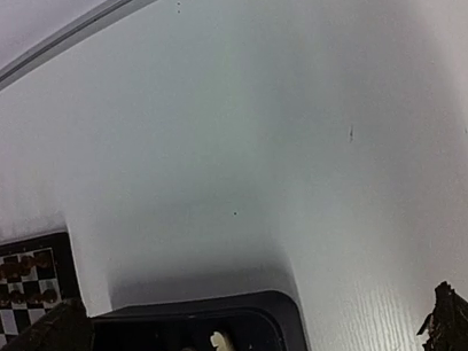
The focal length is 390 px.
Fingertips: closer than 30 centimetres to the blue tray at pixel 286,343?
Yes.
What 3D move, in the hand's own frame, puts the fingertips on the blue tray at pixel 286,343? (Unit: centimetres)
Measured from the fingertips in gripper coordinates, the blue tray at pixel 286,343 lies 1.9 centimetres right, 14.5 centimetres down and 8.4 centimetres forward.
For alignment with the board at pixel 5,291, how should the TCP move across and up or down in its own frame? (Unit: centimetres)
The sideways and vertical offset from the gripper's axis to the board at pixel 5,291 is 30.1 centimetres left and 25.6 centimetres down.
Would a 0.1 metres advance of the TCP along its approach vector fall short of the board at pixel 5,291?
Yes.
